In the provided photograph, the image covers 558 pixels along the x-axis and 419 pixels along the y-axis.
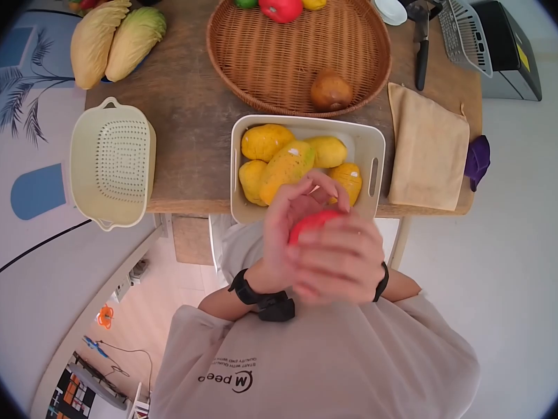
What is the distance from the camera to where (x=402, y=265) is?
135.0cm

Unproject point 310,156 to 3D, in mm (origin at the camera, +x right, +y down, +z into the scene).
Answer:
(45, -77, 305)

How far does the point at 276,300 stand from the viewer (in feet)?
0.893

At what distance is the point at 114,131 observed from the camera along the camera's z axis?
1.127 feet

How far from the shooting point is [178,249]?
1152 mm

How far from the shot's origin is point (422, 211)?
0.474 metres

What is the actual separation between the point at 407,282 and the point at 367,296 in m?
0.252

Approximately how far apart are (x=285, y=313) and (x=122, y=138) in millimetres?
461

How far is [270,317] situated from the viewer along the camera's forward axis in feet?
0.951

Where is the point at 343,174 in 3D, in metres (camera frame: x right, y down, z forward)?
(0.113, -0.062, 0.361)

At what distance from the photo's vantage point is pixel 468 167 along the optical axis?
1.366ft

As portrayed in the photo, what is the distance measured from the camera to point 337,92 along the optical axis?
11.79 inches

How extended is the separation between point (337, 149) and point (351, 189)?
0.081 m

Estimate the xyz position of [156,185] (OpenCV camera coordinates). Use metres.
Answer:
(-0.250, -0.049, 0.385)

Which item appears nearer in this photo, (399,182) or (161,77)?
(161,77)

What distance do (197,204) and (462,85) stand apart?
28.64 inches

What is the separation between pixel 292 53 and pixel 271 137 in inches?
7.40

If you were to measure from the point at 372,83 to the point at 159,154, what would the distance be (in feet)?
1.485

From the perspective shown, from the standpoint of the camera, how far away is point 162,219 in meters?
1.220
